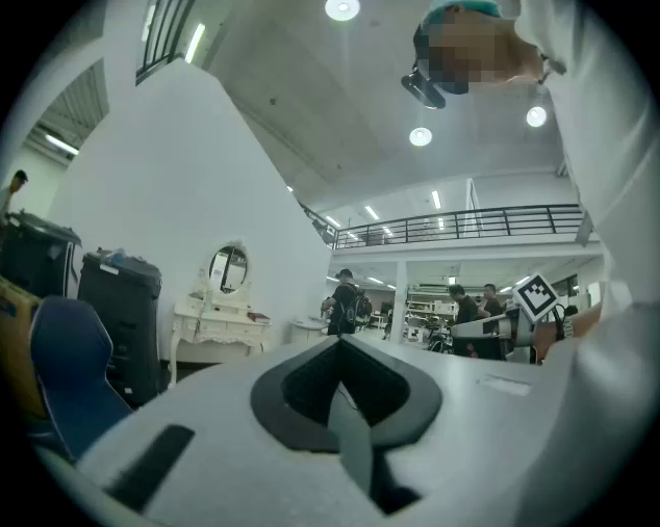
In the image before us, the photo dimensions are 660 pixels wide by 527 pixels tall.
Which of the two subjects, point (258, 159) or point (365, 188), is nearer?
point (258, 159)

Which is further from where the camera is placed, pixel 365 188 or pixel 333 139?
pixel 365 188

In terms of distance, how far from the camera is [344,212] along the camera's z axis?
668.8 cm

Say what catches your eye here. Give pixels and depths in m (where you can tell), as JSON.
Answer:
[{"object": "wall we see black cases", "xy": [122, 304]}, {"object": "railed gallery", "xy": [465, 221], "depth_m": 3.235}]

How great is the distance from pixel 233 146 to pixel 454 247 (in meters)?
4.529

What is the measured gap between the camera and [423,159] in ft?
12.356

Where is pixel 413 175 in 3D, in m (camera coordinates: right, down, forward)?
(2.749, -2.931, 4.391)

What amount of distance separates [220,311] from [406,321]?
13.324 feet

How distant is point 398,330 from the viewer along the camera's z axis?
3498 millimetres

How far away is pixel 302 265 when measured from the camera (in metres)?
2.535

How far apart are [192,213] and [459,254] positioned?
4.767 m

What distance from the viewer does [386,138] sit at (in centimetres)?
364.0

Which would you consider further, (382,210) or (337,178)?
(382,210)

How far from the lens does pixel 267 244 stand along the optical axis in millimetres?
2037

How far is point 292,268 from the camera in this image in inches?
93.43

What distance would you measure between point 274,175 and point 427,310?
4429mm

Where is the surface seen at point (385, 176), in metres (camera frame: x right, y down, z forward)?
(1.900, -3.017, 4.805)

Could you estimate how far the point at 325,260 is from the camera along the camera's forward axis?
2982 mm
